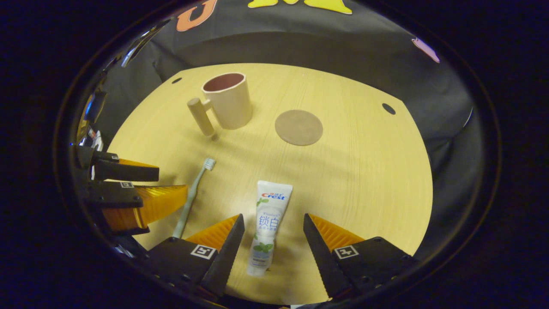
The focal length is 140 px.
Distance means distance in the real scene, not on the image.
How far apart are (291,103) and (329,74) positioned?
285 millimetres

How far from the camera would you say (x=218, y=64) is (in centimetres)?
47.3

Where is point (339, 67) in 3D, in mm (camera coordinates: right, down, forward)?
(232, -382, 359)

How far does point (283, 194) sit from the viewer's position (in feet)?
0.603

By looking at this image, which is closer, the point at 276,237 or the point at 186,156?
the point at 276,237

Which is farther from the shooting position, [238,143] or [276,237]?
[238,143]

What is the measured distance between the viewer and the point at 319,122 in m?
0.267

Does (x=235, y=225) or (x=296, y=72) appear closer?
(x=235, y=225)

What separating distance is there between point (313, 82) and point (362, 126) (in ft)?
0.709

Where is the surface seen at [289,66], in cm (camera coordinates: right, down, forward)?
(5.1, -39.7, 41.4)

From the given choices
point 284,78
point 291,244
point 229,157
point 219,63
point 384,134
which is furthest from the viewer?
point 219,63

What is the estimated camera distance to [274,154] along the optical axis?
23.3 centimetres

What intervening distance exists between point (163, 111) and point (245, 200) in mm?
413

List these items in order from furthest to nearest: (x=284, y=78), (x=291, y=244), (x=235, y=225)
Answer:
(x=284, y=78), (x=291, y=244), (x=235, y=225)

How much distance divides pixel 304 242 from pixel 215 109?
27.9cm

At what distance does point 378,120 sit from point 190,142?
46.3 cm

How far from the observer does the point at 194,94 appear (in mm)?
332

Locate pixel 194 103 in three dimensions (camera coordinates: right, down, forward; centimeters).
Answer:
(-11.4, -8.8, 15.4)

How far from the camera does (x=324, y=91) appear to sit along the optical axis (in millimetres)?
330

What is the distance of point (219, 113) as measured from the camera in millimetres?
218

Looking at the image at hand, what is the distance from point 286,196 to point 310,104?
0.784 ft

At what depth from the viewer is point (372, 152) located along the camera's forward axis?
9.27 inches

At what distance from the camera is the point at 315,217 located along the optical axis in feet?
0.434
